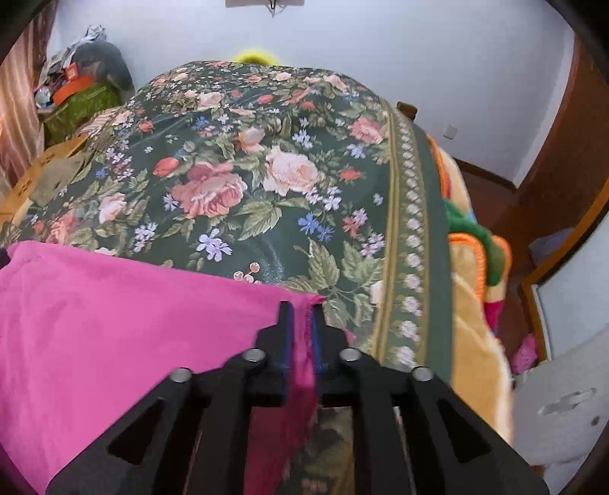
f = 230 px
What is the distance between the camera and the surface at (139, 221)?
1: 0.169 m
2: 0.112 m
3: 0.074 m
1
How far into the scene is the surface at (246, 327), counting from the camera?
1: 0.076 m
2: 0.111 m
2
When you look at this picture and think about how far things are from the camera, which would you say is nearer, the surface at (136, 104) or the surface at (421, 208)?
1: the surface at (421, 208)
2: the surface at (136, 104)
1
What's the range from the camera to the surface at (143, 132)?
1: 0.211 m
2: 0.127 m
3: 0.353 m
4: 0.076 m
1
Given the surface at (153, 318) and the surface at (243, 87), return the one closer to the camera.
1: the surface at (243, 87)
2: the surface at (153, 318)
2
